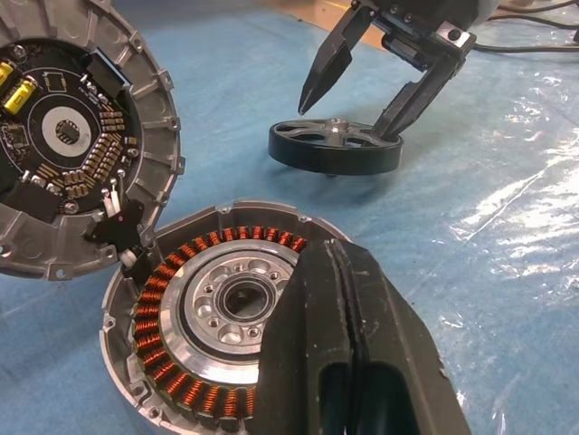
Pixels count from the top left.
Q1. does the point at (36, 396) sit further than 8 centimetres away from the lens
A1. yes

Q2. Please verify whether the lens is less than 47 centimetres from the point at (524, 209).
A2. yes

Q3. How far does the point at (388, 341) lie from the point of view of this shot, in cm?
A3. 6.1 centimetres

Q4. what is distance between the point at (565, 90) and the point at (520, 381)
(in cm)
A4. 35.1 centimetres

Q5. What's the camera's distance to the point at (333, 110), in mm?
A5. 305 millimetres

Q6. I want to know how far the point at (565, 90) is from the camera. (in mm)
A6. 361 millimetres

